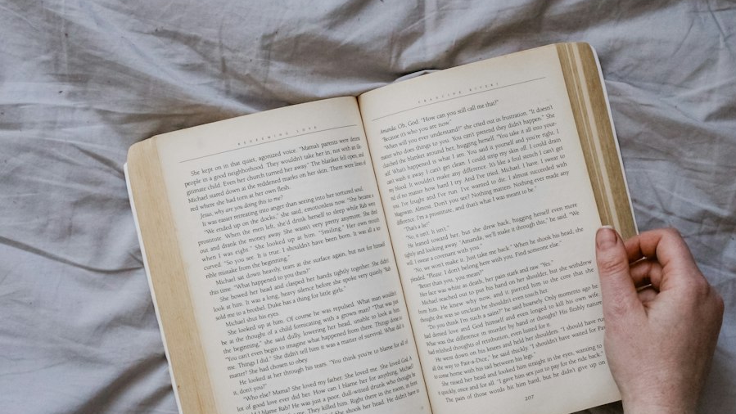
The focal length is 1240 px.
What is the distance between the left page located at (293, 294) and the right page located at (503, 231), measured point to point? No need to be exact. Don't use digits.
eleven centimetres
